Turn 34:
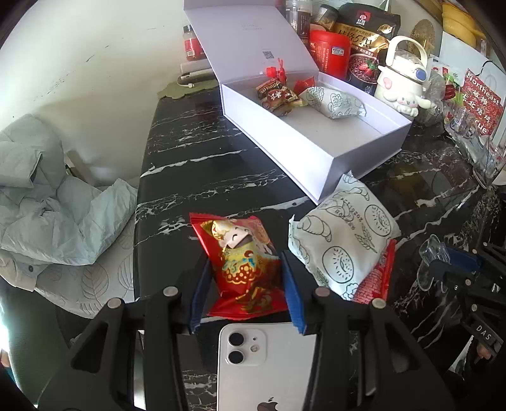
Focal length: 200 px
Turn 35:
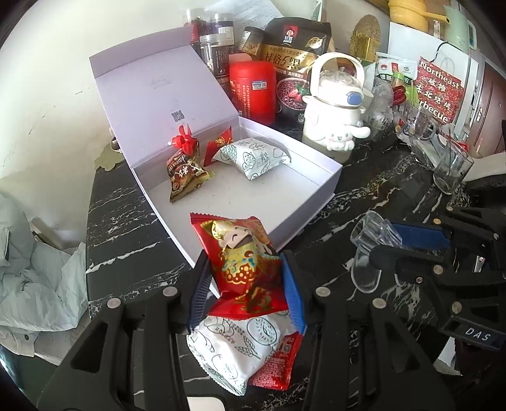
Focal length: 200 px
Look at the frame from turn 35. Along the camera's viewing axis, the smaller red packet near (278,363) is 13.6 cm out.
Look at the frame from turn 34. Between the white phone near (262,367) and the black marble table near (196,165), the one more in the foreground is the white phone.
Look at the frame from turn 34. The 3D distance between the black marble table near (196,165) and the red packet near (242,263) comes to 16.7 cm.
